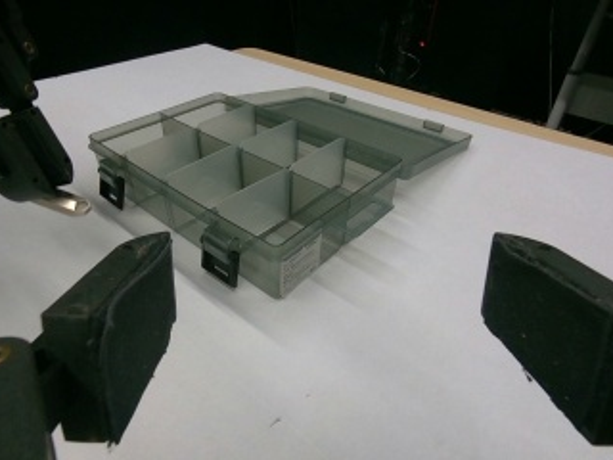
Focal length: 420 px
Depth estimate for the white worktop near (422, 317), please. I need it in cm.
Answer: About 22.7cm.
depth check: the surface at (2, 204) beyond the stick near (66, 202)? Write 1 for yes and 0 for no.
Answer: 1
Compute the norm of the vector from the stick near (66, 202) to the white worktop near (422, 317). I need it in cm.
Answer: About 19.3cm.
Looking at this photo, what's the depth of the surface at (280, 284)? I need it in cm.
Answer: About 22.4cm.
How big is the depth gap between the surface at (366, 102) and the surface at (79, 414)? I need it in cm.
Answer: About 41.8cm.
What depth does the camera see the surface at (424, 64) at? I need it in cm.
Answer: About 171.2cm.
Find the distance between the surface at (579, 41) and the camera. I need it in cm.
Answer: About 139.7cm.
